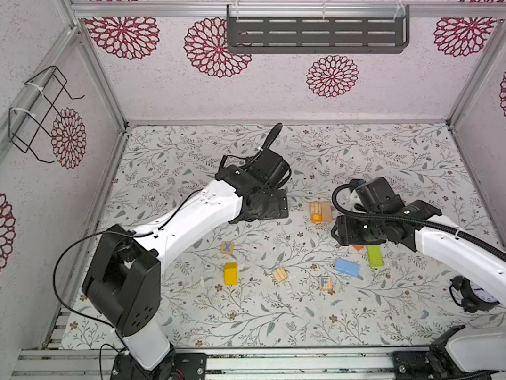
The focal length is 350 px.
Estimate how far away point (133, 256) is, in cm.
49.5
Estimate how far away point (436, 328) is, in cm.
81.6
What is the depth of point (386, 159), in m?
1.140
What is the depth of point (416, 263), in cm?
91.7
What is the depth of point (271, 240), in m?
0.958
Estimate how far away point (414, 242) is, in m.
0.596
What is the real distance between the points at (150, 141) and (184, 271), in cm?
48.8
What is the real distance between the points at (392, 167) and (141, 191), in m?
0.787
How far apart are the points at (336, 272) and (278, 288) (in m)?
0.155
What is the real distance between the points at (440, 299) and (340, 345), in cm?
27.5
